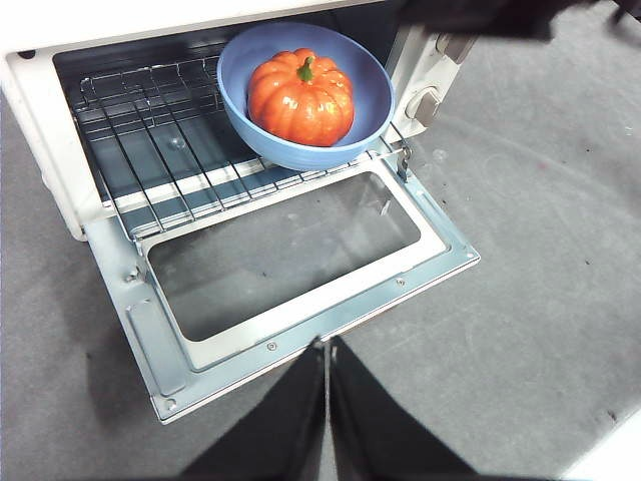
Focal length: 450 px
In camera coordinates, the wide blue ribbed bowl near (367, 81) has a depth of 381 mm.
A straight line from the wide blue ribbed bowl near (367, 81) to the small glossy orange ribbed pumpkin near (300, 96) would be 78 mm long.
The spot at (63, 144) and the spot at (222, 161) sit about 153 mm from each other.
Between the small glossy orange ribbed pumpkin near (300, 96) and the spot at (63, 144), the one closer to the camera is the spot at (63, 144).
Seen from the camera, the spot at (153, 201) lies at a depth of 365 mm.
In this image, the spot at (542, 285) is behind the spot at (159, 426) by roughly 141 mm.
